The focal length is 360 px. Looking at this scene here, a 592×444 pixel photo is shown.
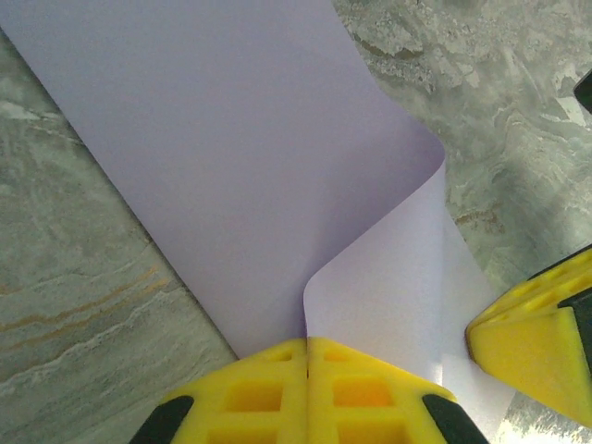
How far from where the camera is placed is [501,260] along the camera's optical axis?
0.520 feet

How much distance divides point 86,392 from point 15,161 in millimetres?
50

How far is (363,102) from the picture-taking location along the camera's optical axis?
0.428 ft

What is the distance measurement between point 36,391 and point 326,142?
0.096 metres

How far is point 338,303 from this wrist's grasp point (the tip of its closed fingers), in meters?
0.021

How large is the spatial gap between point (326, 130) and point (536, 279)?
0.339ft

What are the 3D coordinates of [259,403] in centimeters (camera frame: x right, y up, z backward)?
(-0.8, -3.6, -7.2)

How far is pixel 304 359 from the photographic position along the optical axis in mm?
77

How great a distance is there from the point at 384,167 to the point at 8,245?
108 mm

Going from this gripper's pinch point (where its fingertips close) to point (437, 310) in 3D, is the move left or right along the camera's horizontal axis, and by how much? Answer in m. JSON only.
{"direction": "right", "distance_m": 0.047}

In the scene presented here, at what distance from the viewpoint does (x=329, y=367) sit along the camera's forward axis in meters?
0.073

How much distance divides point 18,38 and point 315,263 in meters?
0.089

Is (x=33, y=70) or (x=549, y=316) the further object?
(x=549, y=316)

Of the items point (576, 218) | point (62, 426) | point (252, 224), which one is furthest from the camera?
point (576, 218)

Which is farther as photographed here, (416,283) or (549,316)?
(416,283)

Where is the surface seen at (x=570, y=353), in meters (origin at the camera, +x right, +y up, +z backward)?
(0.077, -0.037, -0.102)

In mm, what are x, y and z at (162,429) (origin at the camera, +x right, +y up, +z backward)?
(-21, -32, -55)

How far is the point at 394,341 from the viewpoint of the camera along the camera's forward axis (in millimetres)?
115

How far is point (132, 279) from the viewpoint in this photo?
8.1cm

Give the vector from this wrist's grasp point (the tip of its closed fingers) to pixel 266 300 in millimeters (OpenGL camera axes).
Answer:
(-10, 14, -3)

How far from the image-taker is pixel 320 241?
0.109 metres

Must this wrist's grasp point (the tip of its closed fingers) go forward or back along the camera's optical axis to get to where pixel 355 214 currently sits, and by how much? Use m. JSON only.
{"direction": "forward", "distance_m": 0.025}

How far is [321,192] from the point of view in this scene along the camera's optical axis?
113mm

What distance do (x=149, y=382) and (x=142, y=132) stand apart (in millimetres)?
58

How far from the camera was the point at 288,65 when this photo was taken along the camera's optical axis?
0.379 ft

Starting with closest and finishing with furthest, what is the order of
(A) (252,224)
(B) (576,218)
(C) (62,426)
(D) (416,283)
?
(C) (62,426), (A) (252,224), (D) (416,283), (B) (576,218)
